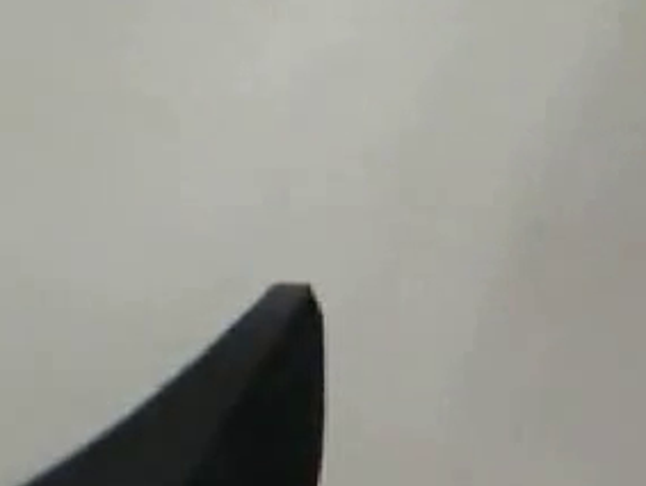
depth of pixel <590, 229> From the look of it, pixel <590, 229> is 23.2 cm from the camera.
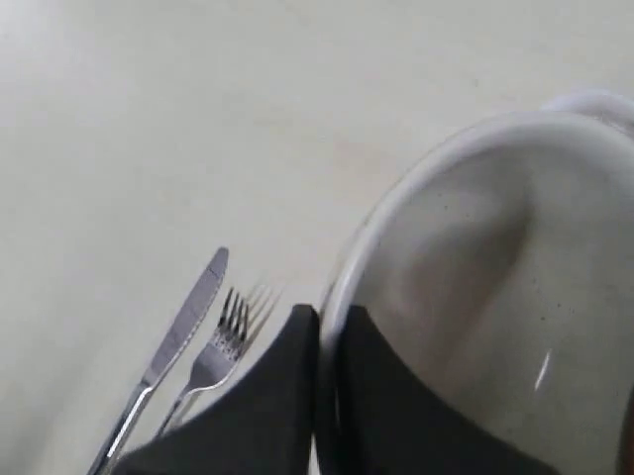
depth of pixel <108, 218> From the look of it, pixel <108, 218> is 37.6 cm from the camera.
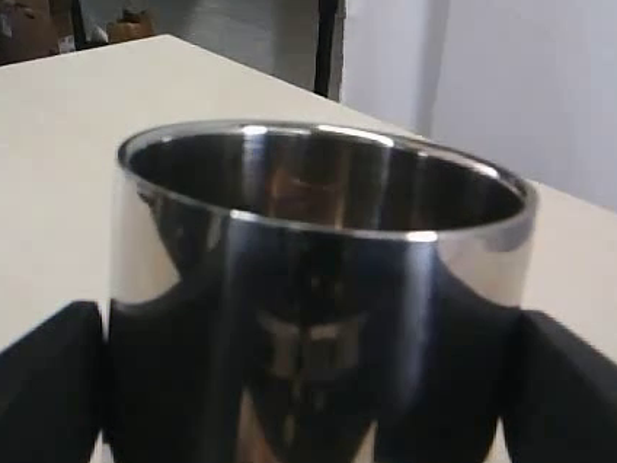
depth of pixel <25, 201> From the look of it, pixel <25, 201> is 37.9 cm from the camera.
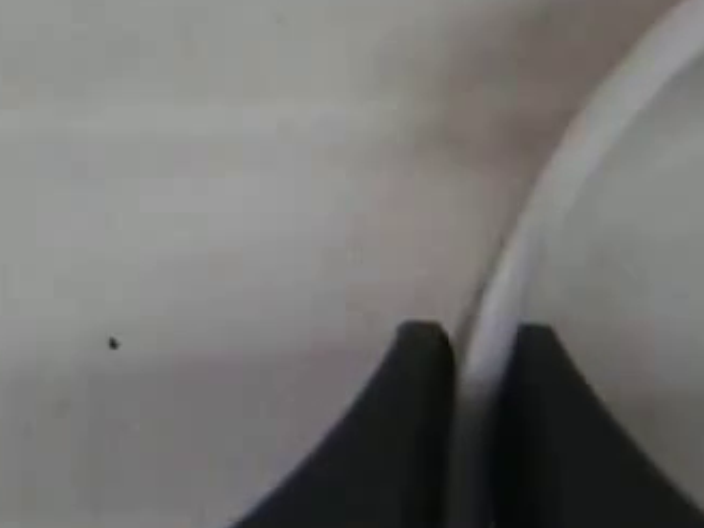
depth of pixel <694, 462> From the look of it, pixel <694, 462> is 16.3 cm from the camera.
